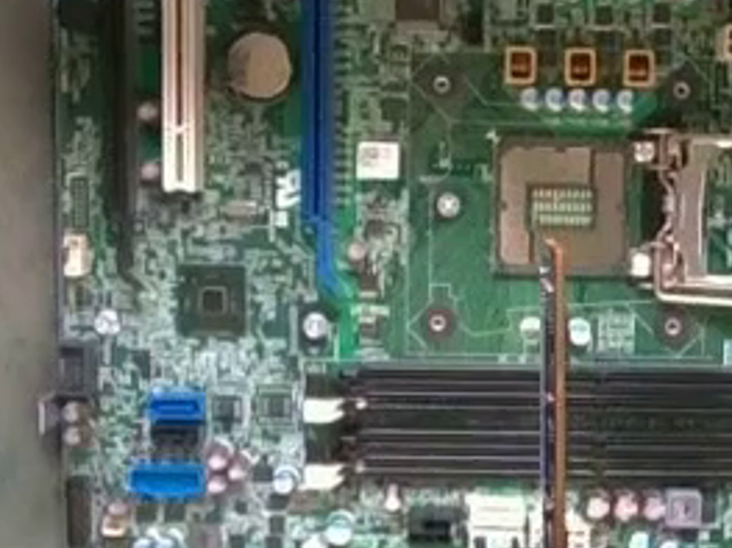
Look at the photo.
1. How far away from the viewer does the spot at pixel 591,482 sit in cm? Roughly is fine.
35 centimeters
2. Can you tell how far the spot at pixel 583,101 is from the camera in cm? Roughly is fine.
33 centimeters
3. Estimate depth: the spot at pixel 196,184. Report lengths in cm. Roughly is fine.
34 centimeters
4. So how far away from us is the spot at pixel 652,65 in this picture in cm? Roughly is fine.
34 centimeters
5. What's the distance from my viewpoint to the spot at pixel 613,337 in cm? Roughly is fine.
35 centimeters
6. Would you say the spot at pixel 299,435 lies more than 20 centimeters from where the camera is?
yep
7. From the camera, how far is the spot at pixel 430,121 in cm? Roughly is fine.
35 centimeters
